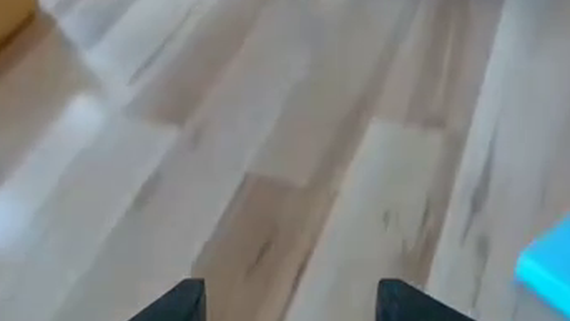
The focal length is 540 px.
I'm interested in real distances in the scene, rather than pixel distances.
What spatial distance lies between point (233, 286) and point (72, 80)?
175mm

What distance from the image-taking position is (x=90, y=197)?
24.6cm

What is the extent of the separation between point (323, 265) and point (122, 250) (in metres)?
0.09

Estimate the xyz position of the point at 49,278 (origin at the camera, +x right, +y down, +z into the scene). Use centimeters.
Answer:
(-9.9, 4.9, 21.5)

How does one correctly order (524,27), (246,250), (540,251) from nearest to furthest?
(540,251) → (246,250) → (524,27)

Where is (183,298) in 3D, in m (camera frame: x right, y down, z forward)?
(-0.018, 0.024, 0.091)

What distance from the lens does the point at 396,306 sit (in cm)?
9.4

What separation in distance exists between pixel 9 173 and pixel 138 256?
0.10 meters

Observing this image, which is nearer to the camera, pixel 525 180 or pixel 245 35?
pixel 525 180

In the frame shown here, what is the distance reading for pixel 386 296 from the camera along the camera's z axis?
0.10 m

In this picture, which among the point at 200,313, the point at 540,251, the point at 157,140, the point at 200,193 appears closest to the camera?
the point at 200,313

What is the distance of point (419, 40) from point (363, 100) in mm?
56

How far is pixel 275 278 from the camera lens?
0.21 meters

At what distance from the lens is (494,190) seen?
22.6cm

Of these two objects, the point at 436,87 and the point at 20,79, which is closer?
the point at 436,87

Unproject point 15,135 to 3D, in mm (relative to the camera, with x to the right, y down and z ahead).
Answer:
(-144, -13, 281)

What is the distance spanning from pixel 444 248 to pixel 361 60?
12.2 cm

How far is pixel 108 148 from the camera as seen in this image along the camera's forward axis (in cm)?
26.6

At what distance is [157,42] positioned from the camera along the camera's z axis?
32.7 cm

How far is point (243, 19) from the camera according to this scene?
33.3 cm

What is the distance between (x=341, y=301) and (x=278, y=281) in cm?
2.5

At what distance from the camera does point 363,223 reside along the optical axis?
0.22 metres

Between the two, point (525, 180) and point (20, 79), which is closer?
point (525, 180)
